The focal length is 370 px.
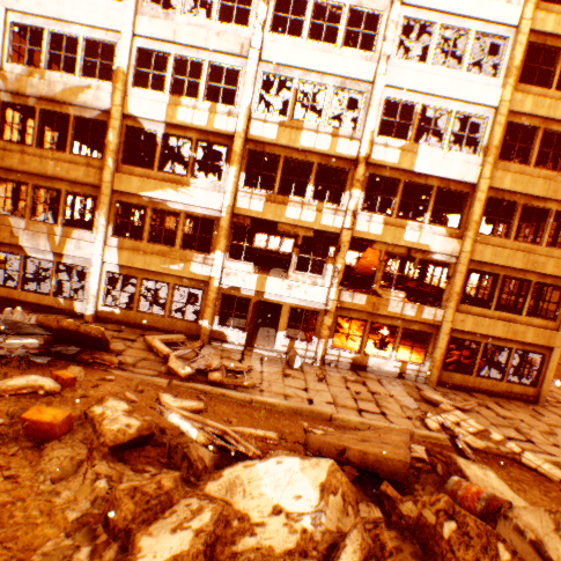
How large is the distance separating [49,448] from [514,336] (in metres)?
17.2

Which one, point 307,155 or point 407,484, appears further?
point 307,155

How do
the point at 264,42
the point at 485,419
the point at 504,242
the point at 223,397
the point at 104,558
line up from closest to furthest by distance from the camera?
the point at 104,558, the point at 223,397, the point at 485,419, the point at 264,42, the point at 504,242

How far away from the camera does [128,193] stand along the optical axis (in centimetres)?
1516

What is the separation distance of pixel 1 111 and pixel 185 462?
16162 mm

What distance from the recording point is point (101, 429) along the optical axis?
6.42 meters

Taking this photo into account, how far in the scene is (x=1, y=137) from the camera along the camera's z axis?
14.8m

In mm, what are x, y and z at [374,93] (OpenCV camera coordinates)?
(3625, -7309, 14765)

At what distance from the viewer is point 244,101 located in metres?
14.6

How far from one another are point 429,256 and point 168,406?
12878 millimetres

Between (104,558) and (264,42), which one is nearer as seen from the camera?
(104,558)

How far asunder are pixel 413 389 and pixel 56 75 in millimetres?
19212

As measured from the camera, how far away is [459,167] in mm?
15364

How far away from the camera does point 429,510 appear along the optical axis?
15.0 ft

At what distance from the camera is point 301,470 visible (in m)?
5.15

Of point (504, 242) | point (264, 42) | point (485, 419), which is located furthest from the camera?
point (504, 242)

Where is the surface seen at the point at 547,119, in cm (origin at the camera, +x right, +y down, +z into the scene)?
(1065, -642, 1539)

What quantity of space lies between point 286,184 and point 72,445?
2339 cm

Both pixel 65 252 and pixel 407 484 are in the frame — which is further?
pixel 65 252

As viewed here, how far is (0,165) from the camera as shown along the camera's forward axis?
14.8 m

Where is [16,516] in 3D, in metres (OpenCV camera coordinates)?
(-3.32, 2.96, 4.46)

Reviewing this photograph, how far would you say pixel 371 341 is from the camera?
69.8 feet

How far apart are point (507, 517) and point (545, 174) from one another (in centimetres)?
1484
